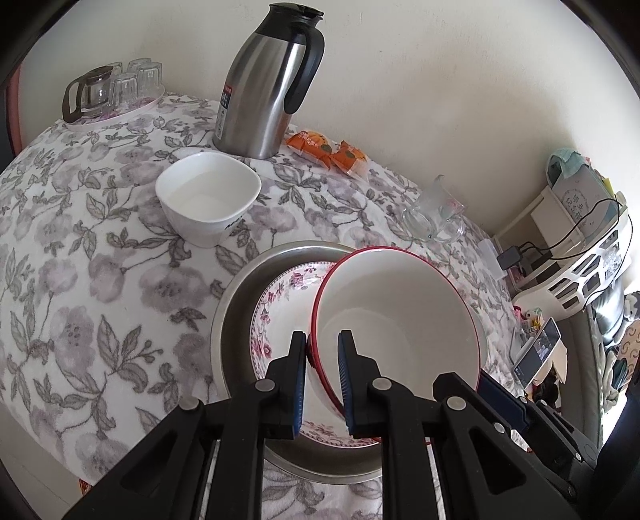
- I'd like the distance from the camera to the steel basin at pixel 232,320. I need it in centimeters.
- Maybe 17.8 cm.
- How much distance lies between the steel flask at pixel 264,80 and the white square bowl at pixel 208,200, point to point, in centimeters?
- Roughly 19.1 cm in a straight line.
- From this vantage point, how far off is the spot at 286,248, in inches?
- It's 9.3 in away.
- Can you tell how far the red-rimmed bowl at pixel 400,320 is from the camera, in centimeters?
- Close to 16.9 cm.
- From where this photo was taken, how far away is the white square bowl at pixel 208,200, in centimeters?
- Depth: 28.9 cm.
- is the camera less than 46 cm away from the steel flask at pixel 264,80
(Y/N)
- Y.
